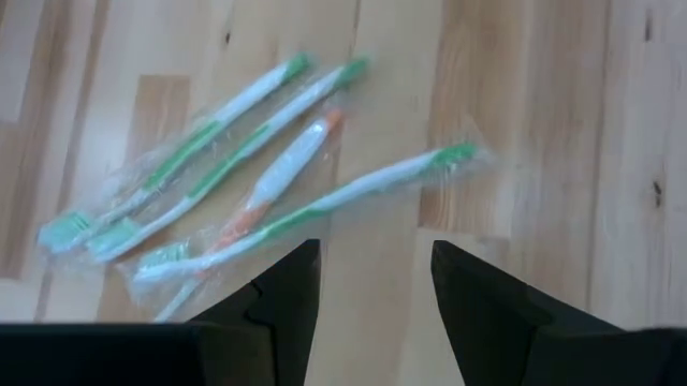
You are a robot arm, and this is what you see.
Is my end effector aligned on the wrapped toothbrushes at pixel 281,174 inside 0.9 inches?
no
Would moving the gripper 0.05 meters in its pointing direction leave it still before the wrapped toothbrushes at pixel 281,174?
yes
